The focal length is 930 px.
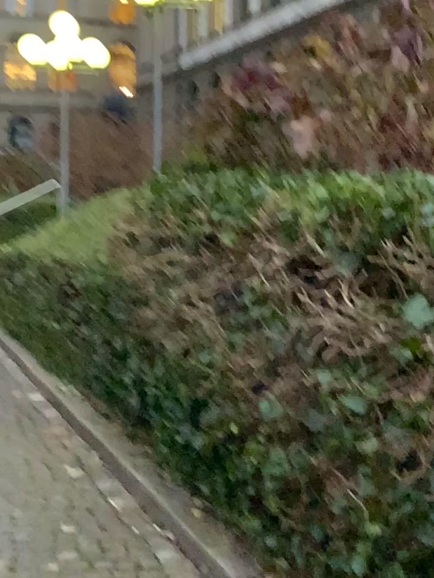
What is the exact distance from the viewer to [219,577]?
148 inches

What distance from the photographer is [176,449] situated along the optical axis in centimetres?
440

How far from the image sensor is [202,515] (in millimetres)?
4195

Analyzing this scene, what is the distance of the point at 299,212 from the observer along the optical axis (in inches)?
137

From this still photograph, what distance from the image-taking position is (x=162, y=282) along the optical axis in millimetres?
4827

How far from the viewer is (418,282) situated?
8.98 feet

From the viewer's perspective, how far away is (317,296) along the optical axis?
10.7ft

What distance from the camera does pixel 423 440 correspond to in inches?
105

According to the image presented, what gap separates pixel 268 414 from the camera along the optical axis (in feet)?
11.0
